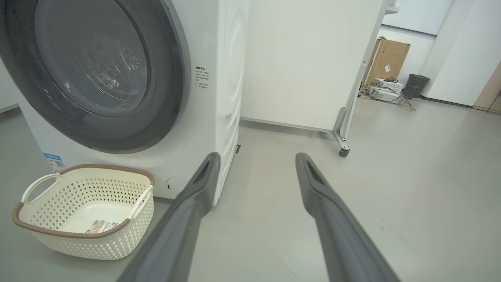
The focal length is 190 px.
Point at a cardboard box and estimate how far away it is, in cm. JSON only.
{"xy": [390, 51], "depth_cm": 251.1}
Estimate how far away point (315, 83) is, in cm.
103.2
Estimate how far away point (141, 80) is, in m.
0.45
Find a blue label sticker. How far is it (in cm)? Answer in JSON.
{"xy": [54, 161], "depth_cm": 61.1}
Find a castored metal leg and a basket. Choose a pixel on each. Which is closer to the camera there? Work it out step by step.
Castored metal leg: pixel (336, 132), depth ≈ 117.9 cm
Basket: pixel (87, 217), depth ≈ 57.9 cm
Comparison: 57.9 < 117.9
Answer: basket
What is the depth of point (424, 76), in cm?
253.0
